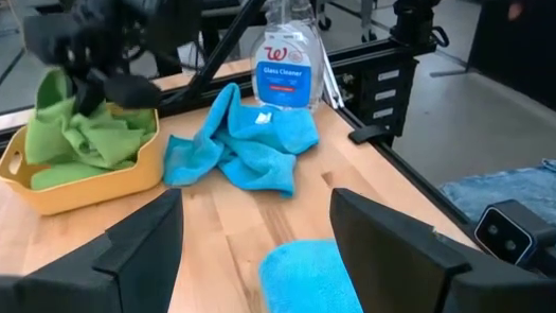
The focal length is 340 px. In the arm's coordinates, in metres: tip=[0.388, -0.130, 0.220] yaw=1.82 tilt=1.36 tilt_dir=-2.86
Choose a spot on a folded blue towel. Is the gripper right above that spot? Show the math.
Folded blue towel: at (310, 296)
Spot straight below the gripper: below the picture
Gap right in the picture ≈ 0.033 m
Gap up in the picture ≈ 0.088 m
Picture right, in the arm's axes = (cos(yaw), sin(yaw)) = (cos(1.82), sin(1.82)) = (-0.247, 0.969)
Picture up, in the arm's axes = (-sin(yaw), cos(yaw)) = (-0.969, -0.247)
Move = gap right * picture right + gap up * picture up = 0.033 * (-0.247, 0.969) + 0.088 * (-0.969, -0.247) = (-0.093, 0.010) m
Goal = tip + move = (0.388, -0.130) + (-0.093, 0.010) = (0.295, -0.120) m
Distance to move = sqrt((-0.093)^2 + 0.010^2) = 0.094 m
Lined up (within 0.02 m)? 0.094 >= 0.02, so no
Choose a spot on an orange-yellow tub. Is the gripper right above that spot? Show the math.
Orange-yellow tub: at (87, 187)
Spot straight below the gripper: below the picture
Gap right in the picture ≈ -0.209 m
Gap up in the picture ≈ 0.252 m
Picture right, in the arm's axes = (cos(yaw), sin(yaw)) = (cos(1.82), sin(1.82)) = (-0.247, 0.969)
Picture up, in the arm's axes = (-sin(yaw), cos(yaw)) = (-0.969, -0.247)
Move = gap right * picture right + gap up * picture up = -0.209 * (-0.247, 0.969) + 0.252 * (-0.969, -0.247) = (-0.193, -0.265) m
Goal = tip + move = (0.388, -0.130) + (-0.193, -0.265) = (0.195, -0.395) m
Distance to move = sqrt((-0.193)^2 + (-0.265)^2) = 0.328 m
Lined up (within 0.02 m)? 0.328 >= 0.02, so no
